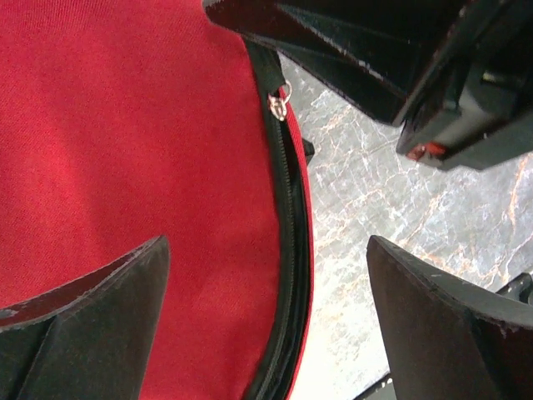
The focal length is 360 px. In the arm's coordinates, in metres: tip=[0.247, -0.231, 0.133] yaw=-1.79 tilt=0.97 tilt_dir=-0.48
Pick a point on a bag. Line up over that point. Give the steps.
Bag: pixel (104, 139)
Going straight down, the gripper lands at: (210, 232)
Gap right in the image ~ -0.067 m
Gap up in the image ~ 0.053 m
Image right, in the arm's axes = (cos(yaw), sin(yaw)) = (cos(-1.79), sin(-1.79)) = (-0.217, -0.976)
Image up, in the arm's axes = (-sin(yaw), cos(yaw)) = (0.976, -0.217)
Move = gap right * image right + gap up * image up = -0.067 * (-0.217, -0.976) + 0.053 * (0.976, -0.217) = (0.066, 0.054) m
Target = tip + move = (0.247, -0.231) + (0.066, 0.054) = (0.313, -0.177) m
Length of the move = sqrt(0.066**2 + 0.054**2) = 0.085 m
Lined up before moving (within 0.02 m)? 0.085 >= 0.02, so no
